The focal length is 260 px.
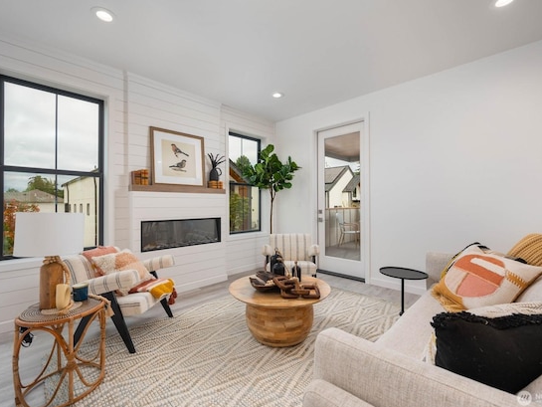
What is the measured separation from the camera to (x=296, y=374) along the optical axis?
1.77m

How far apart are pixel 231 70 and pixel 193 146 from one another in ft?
3.98

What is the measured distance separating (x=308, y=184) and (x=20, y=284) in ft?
12.6

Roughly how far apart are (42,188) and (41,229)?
5.17ft

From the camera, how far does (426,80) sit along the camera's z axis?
10.6 ft

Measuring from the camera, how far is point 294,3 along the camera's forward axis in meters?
2.05

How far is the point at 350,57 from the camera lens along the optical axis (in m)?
2.83

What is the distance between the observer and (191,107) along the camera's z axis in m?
3.75

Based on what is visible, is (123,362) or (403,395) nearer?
(403,395)

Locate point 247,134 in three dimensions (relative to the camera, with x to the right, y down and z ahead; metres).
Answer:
(-0.43, -1.25, 4.70)

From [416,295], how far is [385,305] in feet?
2.13

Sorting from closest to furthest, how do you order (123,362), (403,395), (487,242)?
(403,395) < (123,362) < (487,242)

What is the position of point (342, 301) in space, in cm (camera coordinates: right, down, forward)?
(85, 116, 306)

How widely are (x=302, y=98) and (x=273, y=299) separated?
9.87 ft

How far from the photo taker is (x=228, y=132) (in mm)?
4280

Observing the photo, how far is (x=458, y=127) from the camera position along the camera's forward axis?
3.01 m

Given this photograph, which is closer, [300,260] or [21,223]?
[21,223]

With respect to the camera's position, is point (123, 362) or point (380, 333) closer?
point (123, 362)

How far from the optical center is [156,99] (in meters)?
3.40

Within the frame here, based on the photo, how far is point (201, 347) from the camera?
211 centimetres

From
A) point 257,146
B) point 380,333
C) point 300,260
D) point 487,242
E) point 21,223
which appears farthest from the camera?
point 257,146

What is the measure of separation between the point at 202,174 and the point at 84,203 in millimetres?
1481

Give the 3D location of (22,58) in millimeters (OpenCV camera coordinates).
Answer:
(-2397, -1400, 2509)
